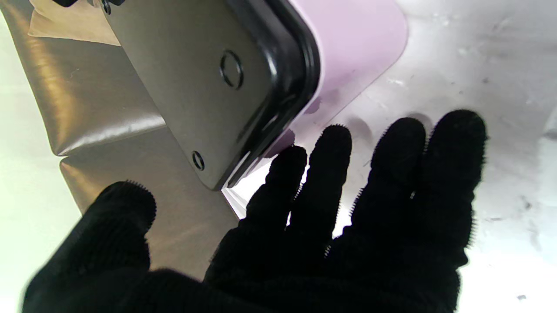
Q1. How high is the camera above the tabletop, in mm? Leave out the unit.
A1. 117

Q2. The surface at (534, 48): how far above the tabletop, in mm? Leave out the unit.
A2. 0

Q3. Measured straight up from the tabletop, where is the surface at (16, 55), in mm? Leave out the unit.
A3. 177

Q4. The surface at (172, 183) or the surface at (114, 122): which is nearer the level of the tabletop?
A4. surface at (172, 183)

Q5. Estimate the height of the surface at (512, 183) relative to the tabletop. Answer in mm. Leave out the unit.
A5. 0

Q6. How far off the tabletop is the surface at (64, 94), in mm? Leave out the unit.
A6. 139

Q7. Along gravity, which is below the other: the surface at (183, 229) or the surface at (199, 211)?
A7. surface at (199, 211)

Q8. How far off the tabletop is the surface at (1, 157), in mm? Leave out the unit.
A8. 236

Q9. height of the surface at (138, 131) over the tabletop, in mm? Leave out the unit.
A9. 66

